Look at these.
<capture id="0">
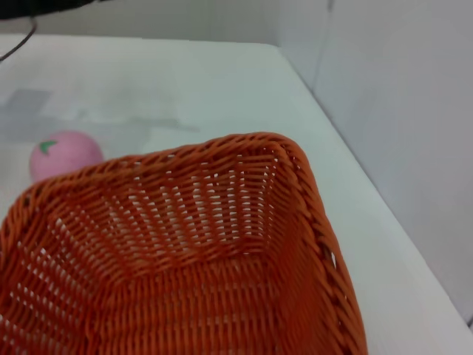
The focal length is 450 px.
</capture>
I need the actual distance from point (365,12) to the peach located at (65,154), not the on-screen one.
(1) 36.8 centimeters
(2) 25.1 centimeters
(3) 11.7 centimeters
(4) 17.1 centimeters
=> 1
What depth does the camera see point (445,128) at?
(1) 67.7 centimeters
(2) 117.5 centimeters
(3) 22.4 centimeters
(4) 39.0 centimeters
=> 4
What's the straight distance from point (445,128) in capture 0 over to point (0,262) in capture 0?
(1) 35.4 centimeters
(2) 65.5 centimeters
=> 1
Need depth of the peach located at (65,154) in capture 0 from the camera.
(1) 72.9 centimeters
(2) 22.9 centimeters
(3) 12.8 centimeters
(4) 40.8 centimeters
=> 4
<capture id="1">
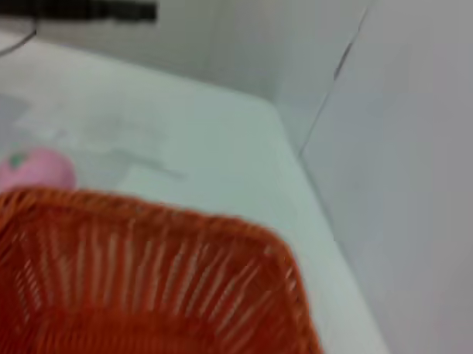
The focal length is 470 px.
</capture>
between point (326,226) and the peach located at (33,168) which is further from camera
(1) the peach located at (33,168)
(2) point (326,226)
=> 2
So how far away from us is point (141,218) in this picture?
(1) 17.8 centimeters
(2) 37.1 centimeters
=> 2
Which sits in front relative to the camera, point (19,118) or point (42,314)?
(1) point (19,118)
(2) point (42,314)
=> 2
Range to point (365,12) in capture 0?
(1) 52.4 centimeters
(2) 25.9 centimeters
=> 1
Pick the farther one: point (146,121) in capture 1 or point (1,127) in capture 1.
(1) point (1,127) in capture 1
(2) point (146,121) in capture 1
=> 2
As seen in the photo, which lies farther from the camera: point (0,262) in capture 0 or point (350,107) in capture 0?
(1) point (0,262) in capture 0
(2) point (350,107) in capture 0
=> 2
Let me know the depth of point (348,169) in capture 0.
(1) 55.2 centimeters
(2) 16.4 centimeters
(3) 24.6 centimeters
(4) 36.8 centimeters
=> 1
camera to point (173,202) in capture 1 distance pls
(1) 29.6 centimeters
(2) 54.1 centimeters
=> 2
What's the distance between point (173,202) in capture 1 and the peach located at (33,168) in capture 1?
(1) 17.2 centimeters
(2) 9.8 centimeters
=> 1
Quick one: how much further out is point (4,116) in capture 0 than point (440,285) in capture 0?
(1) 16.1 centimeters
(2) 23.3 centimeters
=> 1
